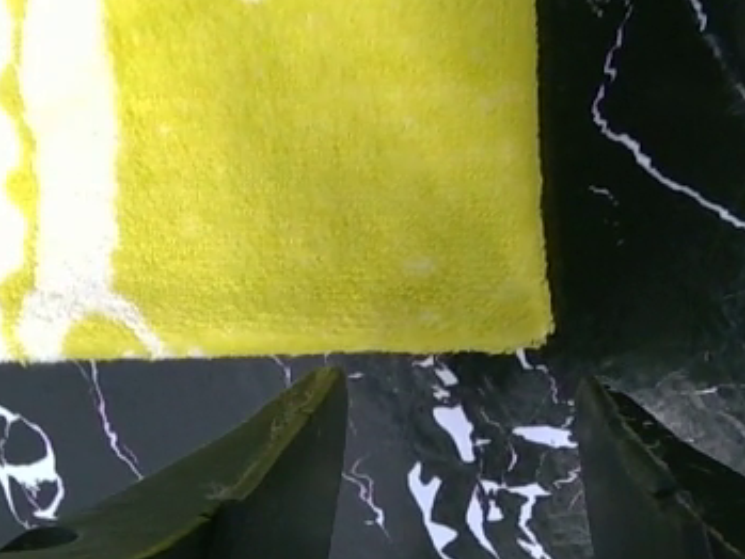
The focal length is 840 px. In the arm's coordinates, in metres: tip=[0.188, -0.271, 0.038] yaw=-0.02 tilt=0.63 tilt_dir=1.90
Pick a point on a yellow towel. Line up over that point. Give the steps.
Yellow towel: pixel (161, 56)
Spot straight below the gripper: (482, 367)
Gap right in the picture ~ -0.066 m
Gap up in the picture ~ 0.060 m
Picture right, in the arm's axes = (cos(yaw), sin(yaw)) = (cos(-0.02), sin(-0.02)) = (1.000, -0.020)
Picture up, in the arm's axes = (-sin(yaw), cos(yaw)) = (0.020, 1.000)
Move = gap right * picture right + gap up * picture up = -0.066 * (1.000, -0.020) + 0.060 * (0.020, 1.000) = (-0.065, 0.061) m
Target = tip + move = (0.188, -0.271) + (-0.065, 0.061) = (0.123, -0.210) m
Distance to move = sqrt((-0.065)**2 + 0.061**2) = 0.089 m
Lined up to begin with (within 0.02 m)? 0.089 >= 0.02, so no
